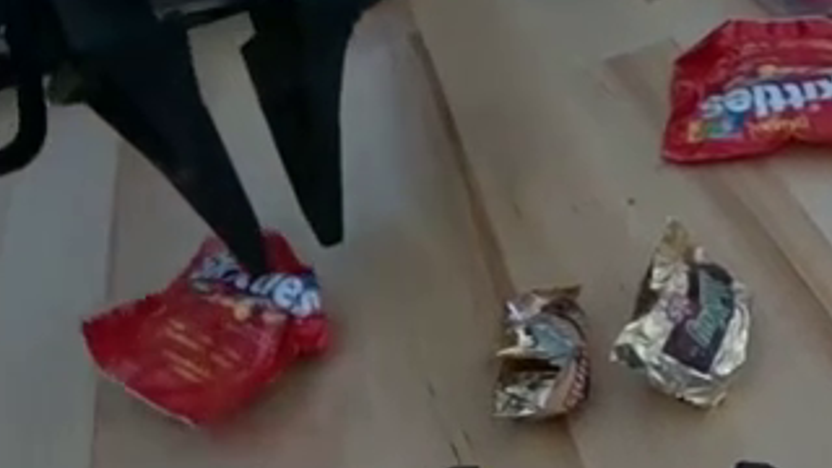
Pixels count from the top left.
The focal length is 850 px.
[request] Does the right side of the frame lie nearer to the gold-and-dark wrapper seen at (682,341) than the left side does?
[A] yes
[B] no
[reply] A
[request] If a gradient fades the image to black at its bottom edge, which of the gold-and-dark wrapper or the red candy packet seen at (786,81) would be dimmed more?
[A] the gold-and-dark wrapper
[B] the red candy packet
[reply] A
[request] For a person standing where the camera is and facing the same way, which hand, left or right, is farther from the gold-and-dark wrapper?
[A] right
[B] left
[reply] B
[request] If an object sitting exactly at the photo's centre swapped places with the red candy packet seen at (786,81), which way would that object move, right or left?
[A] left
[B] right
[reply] B
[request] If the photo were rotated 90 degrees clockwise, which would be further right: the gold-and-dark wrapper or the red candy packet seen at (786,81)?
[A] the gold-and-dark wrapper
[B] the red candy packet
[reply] B
